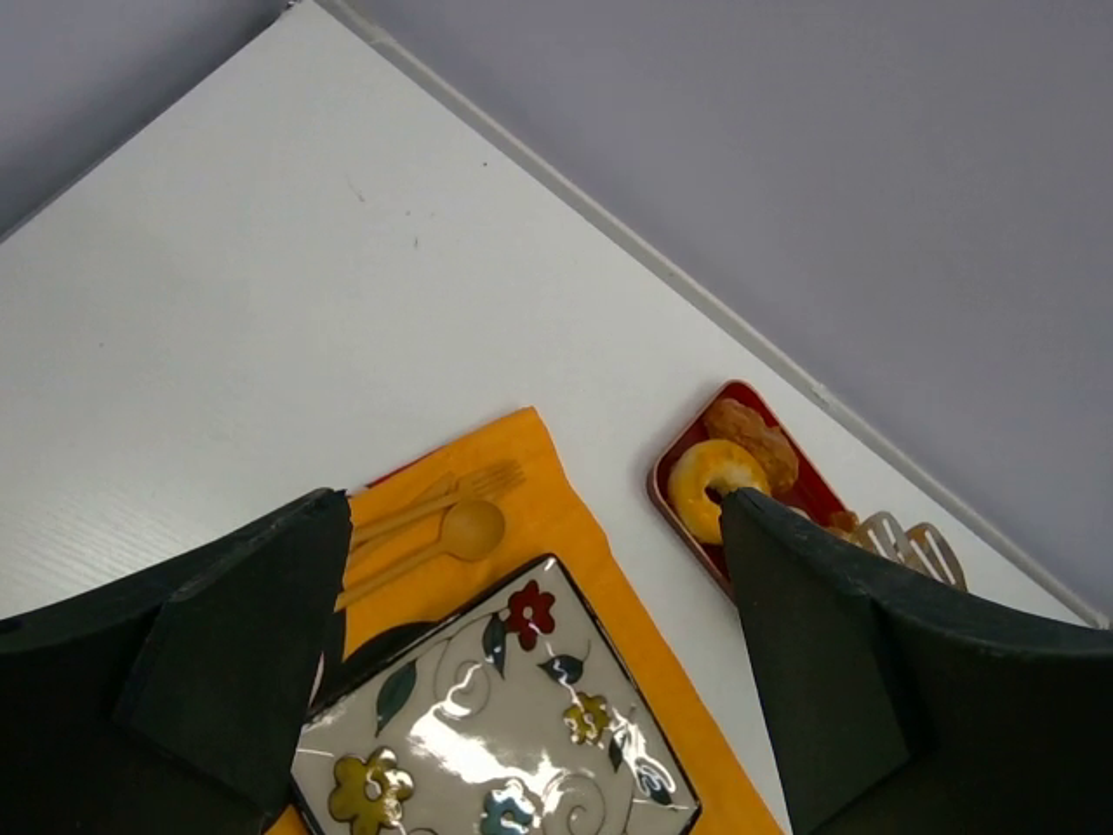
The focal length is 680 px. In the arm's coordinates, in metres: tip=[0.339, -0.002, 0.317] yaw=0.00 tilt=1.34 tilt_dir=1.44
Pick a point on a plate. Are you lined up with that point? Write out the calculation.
Plate: at (508, 722)
Going straight down, the gripper lands at: (296, 641)
Error right in the image: about 0.132 m
Error up in the image: about -0.042 m
Image right, in the arm's axes = (cos(yaw), sin(yaw)) = (cos(0.00), sin(0.00)) = (1.000, 0.000)
Image up, in the arm's axes = (-sin(yaw), cos(yaw)) = (0.000, 1.000)
Move = error right * image right + error up * image up = 0.132 * (1.000, 0.000) + (-0.042) * (0.000, 1.000) = (0.132, -0.042) m
New position = tip + move = (0.339, -0.002) + (0.132, -0.042) = (0.471, -0.044) m
Length of the move = sqrt(0.132^2 + (-0.042)^2) = 0.139 m
Lined up (within 0.02 m)? 0.139 >= 0.02, so no
